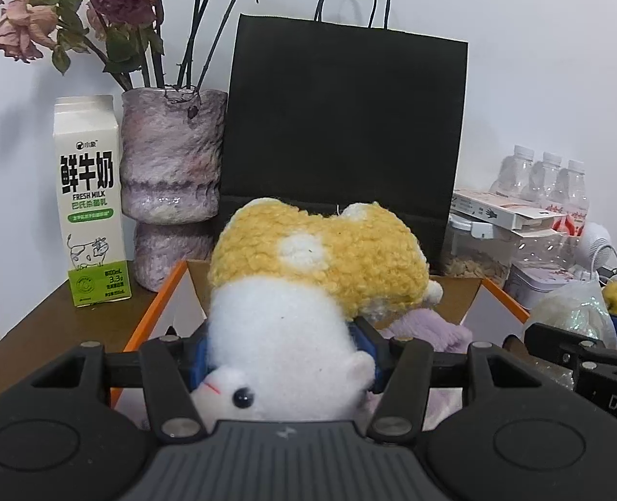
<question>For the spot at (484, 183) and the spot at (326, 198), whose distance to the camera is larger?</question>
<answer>The spot at (484, 183) sits farther back.</answer>
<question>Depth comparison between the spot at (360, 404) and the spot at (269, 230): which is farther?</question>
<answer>It would be the spot at (269, 230).</answer>
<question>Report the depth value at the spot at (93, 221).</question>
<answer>About 331 mm.</answer>
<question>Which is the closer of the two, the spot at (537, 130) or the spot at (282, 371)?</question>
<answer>That would be the spot at (282, 371).</answer>
